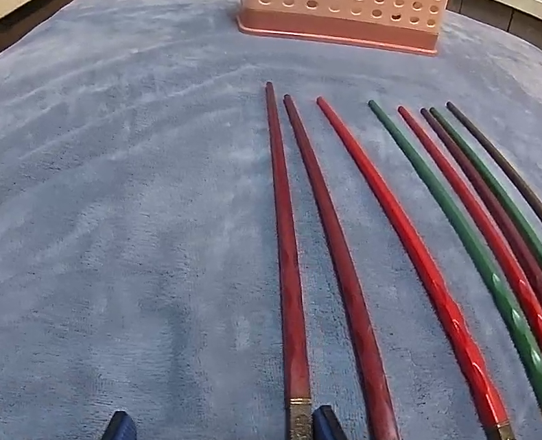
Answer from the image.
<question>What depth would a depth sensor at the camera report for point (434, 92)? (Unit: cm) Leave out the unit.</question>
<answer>29.5</answer>
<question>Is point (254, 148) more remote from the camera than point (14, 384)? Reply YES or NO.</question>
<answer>YES</answer>
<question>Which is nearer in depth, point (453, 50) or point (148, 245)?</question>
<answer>point (148, 245)</answer>
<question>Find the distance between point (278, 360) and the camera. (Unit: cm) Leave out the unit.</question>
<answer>12.8</answer>
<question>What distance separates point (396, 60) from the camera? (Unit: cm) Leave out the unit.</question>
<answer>33.2</answer>
